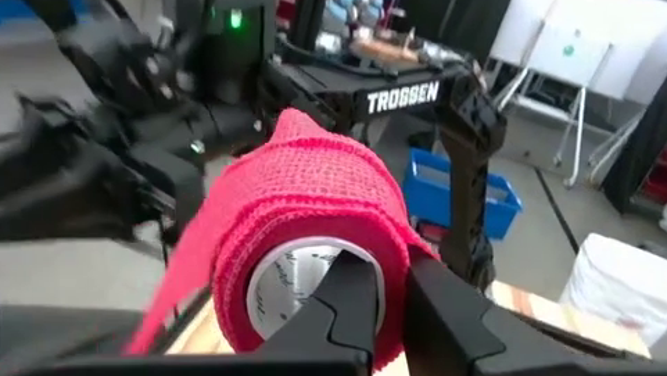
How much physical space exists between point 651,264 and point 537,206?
2050 mm

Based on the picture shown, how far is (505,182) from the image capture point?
2440mm

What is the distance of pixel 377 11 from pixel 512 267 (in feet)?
6.65

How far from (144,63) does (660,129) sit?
182.86 inches

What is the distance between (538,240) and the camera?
3185 millimetres

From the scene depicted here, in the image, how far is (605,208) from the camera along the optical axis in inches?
161.15

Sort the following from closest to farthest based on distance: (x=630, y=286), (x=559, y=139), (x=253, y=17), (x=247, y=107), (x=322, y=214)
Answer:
(x=322, y=214), (x=253, y=17), (x=247, y=107), (x=630, y=286), (x=559, y=139)

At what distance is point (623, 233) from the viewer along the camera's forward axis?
364.4cm

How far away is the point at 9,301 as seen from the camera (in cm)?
161.4

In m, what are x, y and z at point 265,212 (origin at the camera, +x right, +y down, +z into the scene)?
(-0.014, 0.005, 0.092)

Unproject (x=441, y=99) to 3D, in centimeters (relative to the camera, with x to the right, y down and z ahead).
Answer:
(11.9, -9.7, 48.8)

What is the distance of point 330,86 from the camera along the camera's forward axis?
369mm

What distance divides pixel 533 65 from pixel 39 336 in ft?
15.29

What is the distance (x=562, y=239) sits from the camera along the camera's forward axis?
10.871 ft

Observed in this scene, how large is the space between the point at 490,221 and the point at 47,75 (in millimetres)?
3334

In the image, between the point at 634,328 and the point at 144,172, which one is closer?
the point at 144,172

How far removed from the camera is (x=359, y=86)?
396 millimetres

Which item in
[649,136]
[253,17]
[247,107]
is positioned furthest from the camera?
[649,136]

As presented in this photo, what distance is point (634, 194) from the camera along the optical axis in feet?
12.99

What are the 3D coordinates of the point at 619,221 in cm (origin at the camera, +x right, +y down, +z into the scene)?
(253.7, 29.5, 388.9)

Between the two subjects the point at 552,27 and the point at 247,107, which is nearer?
the point at 247,107

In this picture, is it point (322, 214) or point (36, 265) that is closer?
point (322, 214)

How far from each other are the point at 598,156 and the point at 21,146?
556.6 cm
